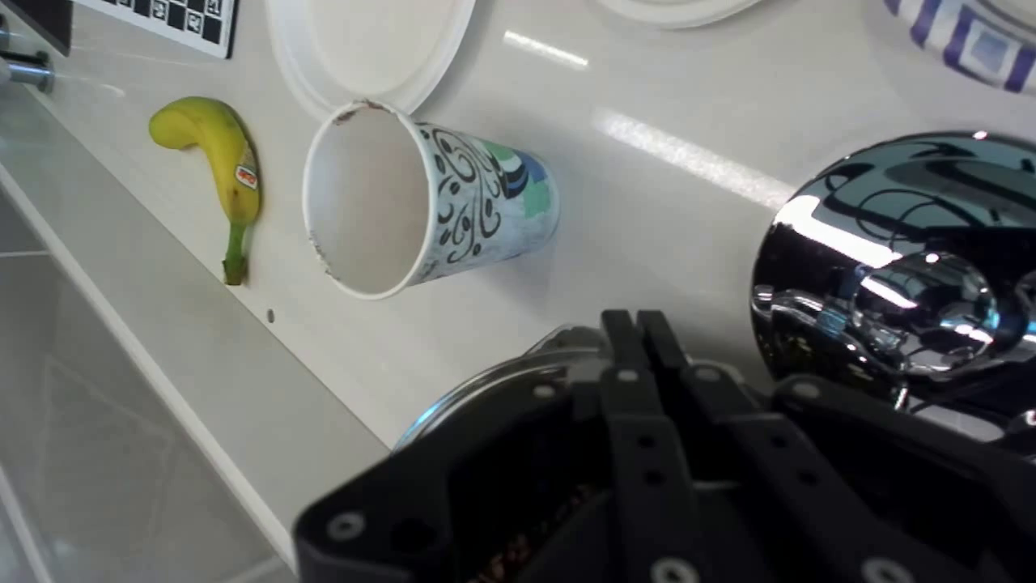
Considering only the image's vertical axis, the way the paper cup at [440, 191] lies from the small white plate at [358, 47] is down.
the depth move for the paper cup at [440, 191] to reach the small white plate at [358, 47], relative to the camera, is farther
